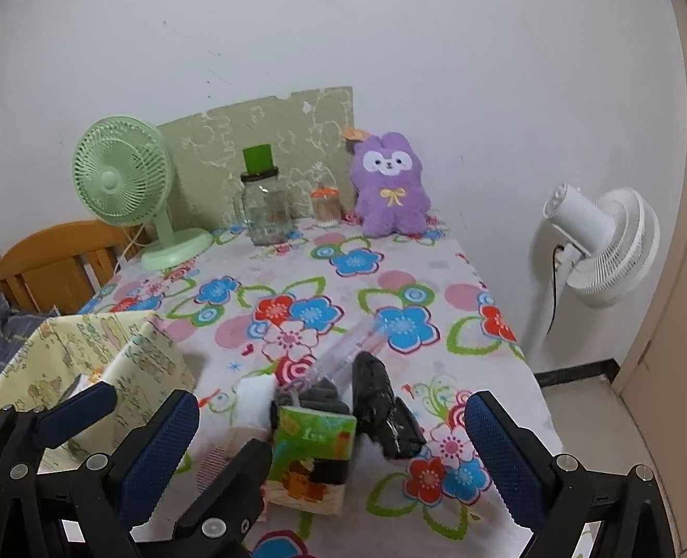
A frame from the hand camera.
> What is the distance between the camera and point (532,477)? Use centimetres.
about 6.1 cm
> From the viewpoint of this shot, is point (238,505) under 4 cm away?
no
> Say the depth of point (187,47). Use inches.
about 20.1 in
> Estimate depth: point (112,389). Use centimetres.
about 13.9 cm
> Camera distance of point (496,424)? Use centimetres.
about 8.7 cm
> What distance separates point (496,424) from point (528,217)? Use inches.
about 30.5 in
